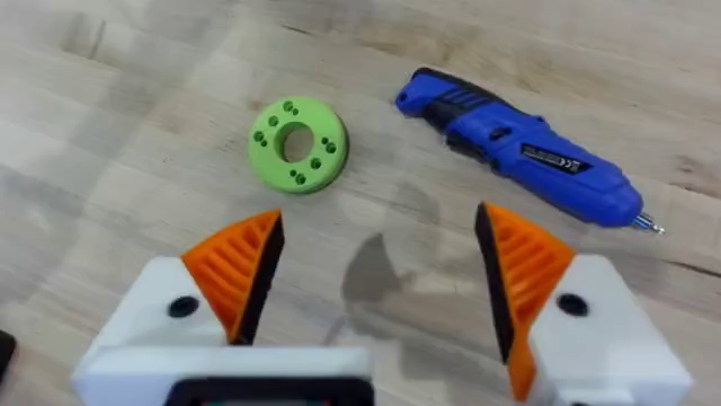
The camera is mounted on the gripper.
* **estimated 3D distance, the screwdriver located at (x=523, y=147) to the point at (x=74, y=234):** 17.1in.
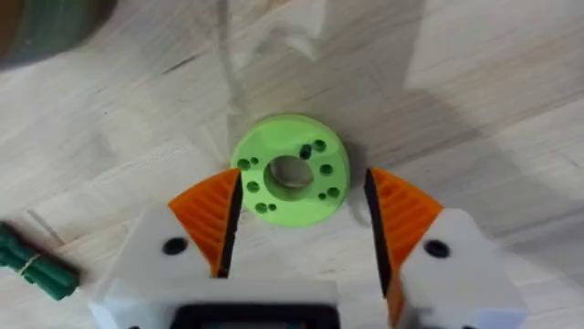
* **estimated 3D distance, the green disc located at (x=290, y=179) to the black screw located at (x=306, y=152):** 1.7in.
